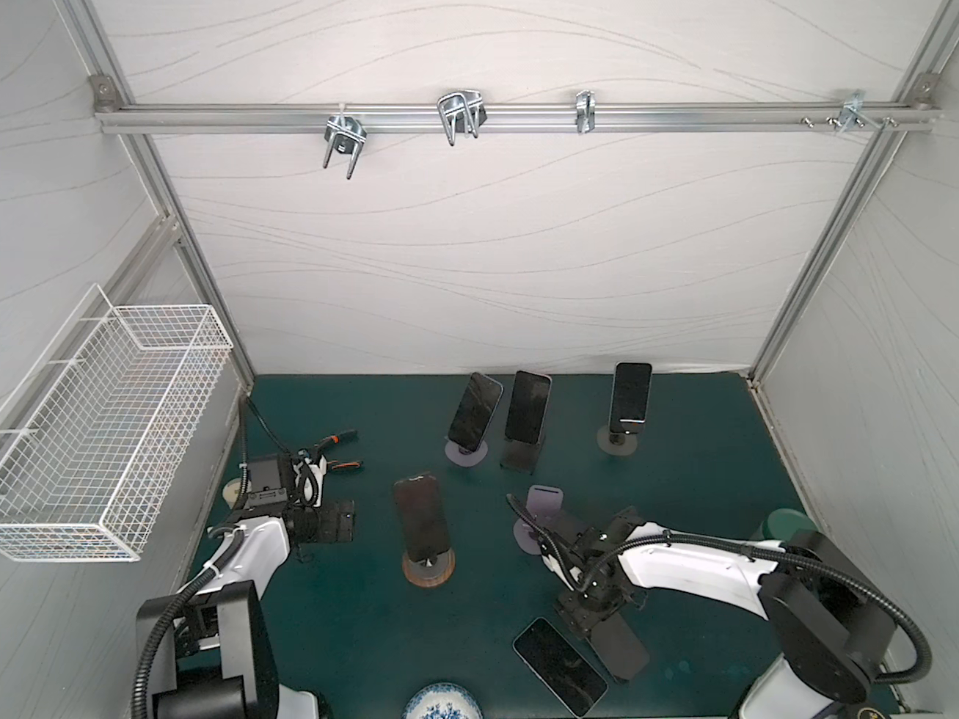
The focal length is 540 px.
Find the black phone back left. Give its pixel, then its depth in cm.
(481, 399), 101.3 cm
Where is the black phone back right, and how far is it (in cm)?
(629, 398), 102.0 cm
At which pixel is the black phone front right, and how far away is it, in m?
(538, 643), 0.849 m
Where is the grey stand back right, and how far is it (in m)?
(614, 443), 1.129 m
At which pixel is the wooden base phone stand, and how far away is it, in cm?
(434, 572), 93.0 cm
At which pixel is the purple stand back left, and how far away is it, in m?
(459, 455), 1.106 m
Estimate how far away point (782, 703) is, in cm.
57.7
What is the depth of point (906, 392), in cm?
85.3
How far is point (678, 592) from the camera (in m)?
0.60
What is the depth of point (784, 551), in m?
0.51
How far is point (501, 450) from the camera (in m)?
1.10
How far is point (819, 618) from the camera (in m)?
0.47
